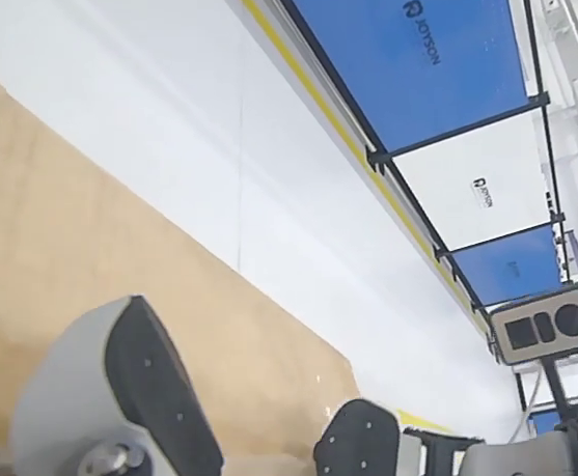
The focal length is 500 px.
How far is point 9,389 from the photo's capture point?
14.8 cm

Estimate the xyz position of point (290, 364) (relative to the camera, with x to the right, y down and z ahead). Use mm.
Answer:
(0, 71, 280)

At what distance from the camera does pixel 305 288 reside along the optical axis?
202.9 cm

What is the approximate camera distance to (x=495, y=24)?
2391mm

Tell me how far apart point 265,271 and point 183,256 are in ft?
5.23

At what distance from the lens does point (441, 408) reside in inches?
122.50

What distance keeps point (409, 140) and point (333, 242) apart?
1.03 metres

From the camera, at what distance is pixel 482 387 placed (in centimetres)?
416.6

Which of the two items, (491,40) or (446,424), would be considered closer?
(491,40)

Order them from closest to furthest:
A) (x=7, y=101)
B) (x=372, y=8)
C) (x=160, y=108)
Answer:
(x=7, y=101), (x=160, y=108), (x=372, y=8)

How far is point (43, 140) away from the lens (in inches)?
7.53

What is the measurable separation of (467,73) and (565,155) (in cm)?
448.2

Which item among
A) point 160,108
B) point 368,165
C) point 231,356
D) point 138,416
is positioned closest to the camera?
point 138,416

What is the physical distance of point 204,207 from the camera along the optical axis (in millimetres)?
1628

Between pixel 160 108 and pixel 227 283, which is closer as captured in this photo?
pixel 227 283

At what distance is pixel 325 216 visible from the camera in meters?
2.37

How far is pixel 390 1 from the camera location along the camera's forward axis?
2.34 m

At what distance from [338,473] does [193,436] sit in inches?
4.54

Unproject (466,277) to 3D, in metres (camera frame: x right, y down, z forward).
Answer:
(1.541, 0.327, 4.168)

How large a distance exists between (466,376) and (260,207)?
9.038 feet

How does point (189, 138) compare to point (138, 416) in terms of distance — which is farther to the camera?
point (189, 138)

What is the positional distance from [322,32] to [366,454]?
98.96 inches

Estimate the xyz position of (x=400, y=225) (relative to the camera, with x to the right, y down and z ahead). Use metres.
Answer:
(0.740, -0.092, 3.315)
